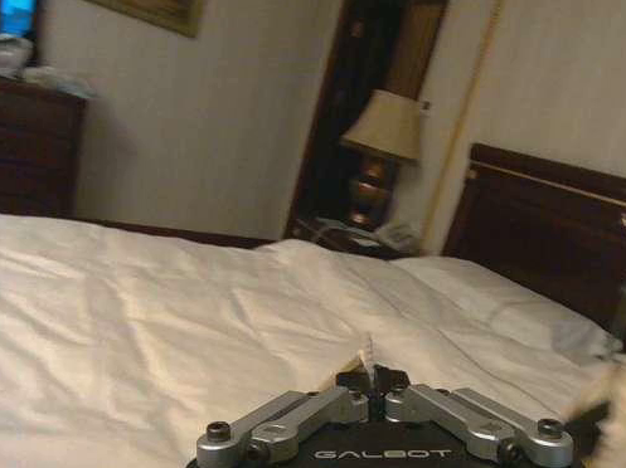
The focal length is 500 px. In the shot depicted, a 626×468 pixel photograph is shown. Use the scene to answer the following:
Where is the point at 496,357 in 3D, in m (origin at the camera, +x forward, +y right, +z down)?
(1.169, 0.449, 0.303)

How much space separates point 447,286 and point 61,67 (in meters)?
2.643

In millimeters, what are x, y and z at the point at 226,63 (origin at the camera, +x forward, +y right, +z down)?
(3539, -593, -1174)

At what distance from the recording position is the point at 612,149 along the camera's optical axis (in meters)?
1.866

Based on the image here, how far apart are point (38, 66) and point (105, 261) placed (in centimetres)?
225.0

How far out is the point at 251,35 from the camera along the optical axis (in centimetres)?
356.3

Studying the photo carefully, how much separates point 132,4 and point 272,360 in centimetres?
288.8

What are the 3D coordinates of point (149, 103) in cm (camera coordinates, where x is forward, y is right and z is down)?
(339.2, -107.4, -85.6)

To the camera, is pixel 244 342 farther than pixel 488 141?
No

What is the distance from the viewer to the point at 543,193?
203.1cm

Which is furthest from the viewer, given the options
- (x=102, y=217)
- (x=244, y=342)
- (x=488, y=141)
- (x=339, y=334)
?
(x=102, y=217)

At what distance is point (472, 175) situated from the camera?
236.4cm

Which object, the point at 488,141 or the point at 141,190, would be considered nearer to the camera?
the point at 488,141

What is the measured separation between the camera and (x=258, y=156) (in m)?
3.869

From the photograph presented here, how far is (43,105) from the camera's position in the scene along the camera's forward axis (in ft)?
8.732

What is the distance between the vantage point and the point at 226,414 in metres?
0.787

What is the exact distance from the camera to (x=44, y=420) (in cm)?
67.1

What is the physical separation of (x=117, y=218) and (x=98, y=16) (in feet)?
4.147

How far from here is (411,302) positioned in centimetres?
150.3

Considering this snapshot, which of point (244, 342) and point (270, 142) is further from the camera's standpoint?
point (270, 142)

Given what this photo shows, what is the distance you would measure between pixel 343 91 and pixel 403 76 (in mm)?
903

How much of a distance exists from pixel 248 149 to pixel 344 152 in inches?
28.34

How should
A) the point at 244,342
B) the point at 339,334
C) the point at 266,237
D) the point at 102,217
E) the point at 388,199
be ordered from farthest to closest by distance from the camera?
the point at 266,237, the point at 102,217, the point at 388,199, the point at 339,334, the point at 244,342
